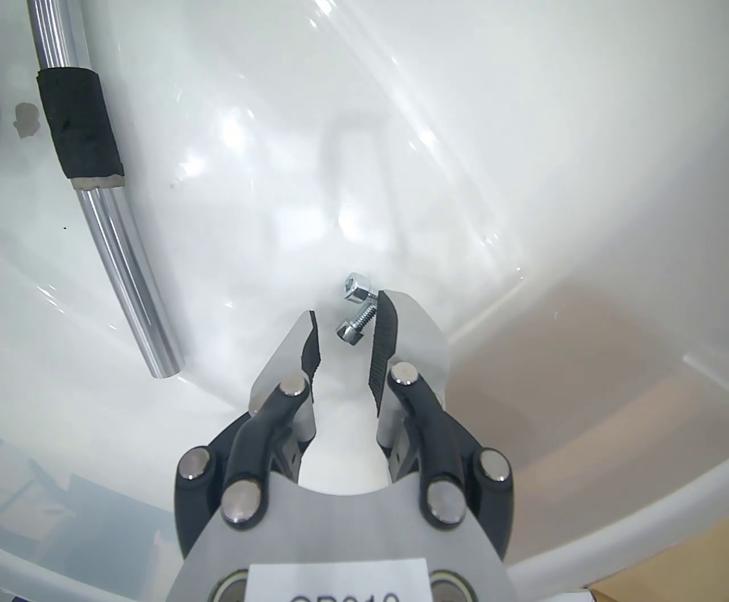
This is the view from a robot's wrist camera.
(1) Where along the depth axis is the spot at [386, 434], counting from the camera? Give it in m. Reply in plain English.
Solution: Roughly 0.090 m.
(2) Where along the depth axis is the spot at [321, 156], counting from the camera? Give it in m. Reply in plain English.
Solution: Roughly 0.107 m.
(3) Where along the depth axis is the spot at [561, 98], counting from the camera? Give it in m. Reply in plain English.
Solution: Roughly 0.098 m.
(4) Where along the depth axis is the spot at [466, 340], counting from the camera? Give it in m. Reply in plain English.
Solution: Roughly 0.143 m.
